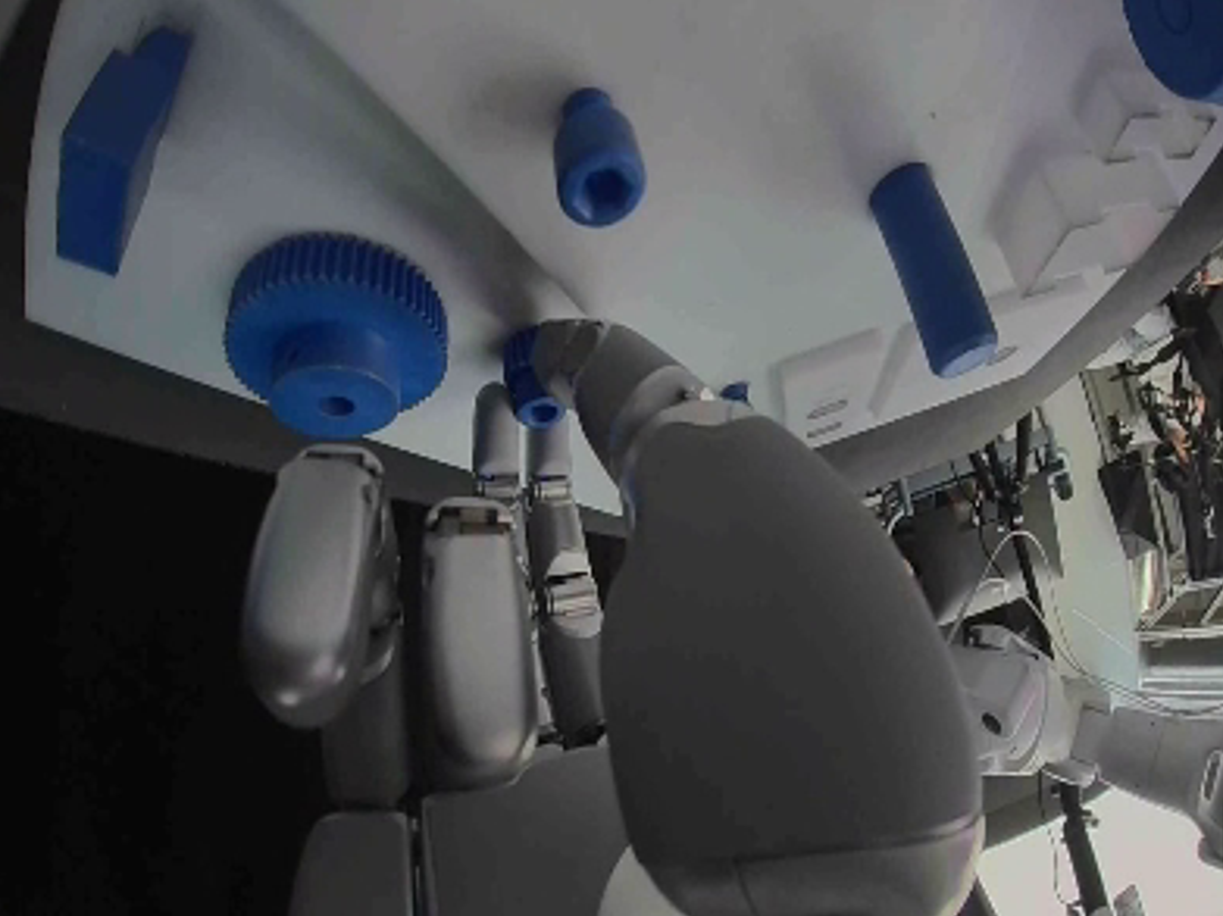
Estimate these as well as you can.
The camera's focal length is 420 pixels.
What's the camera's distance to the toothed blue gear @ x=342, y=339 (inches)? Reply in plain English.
The z-distance from the camera to the toothed blue gear @ x=342, y=339 is 3.2 inches.

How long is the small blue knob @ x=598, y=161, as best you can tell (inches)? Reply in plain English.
The object referred to as the small blue knob @ x=598, y=161 is roughly 0.7 inches long.

